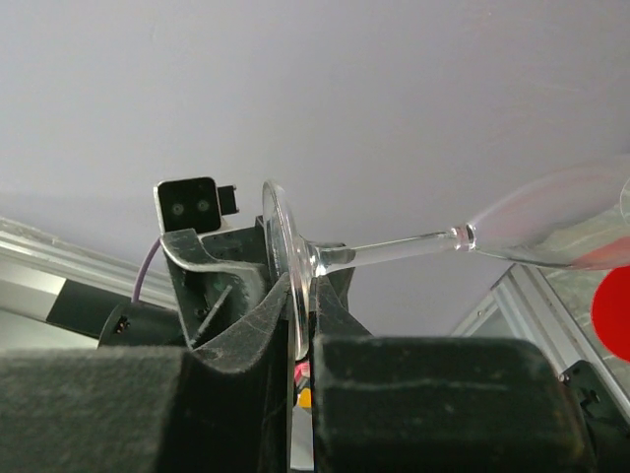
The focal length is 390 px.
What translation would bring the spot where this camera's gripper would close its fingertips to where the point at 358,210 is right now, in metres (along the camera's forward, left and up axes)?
(0.428, -0.057, 0.052)

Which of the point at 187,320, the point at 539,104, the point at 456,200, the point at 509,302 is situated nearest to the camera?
the point at 187,320

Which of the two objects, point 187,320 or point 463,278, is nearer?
point 187,320

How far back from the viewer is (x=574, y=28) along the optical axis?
0.431 m

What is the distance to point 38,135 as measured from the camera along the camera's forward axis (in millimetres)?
522

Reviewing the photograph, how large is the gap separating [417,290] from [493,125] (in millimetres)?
297

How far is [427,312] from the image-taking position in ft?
2.293

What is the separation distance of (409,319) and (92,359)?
2.342 feet

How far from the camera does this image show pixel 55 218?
0.597 meters

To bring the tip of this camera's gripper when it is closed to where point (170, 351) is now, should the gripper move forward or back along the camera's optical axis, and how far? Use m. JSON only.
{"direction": "back", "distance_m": 0.116}

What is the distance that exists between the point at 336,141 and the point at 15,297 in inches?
147.72

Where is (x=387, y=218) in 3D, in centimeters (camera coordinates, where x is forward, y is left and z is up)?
(58.3, -9.8, 2.3)

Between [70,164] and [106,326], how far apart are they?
374 millimetres

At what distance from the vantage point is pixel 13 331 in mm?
3086

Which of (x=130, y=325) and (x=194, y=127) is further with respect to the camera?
(x=194, y=127)

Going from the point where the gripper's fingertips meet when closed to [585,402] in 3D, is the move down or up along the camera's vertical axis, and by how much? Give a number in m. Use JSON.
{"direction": "down", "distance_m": 0.177}

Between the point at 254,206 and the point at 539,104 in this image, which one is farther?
the point at 254,206

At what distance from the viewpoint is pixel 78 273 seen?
23.86 inches

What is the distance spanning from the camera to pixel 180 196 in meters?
0.273

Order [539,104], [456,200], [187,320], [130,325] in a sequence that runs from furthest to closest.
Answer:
1. [456,200]
2. [539,104]
3. [130,325]
4. [187,320]

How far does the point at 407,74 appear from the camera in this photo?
464 millimetres

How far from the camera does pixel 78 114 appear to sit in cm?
50.4

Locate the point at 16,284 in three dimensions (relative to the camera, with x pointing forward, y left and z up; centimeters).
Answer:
(313.5, 250.8, -41.4)

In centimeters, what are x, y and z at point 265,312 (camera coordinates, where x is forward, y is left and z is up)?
(10.1, 1.5, -2.1)

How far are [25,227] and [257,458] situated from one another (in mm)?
709

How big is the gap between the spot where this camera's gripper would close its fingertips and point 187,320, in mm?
107

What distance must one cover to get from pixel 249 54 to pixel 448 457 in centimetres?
49.5
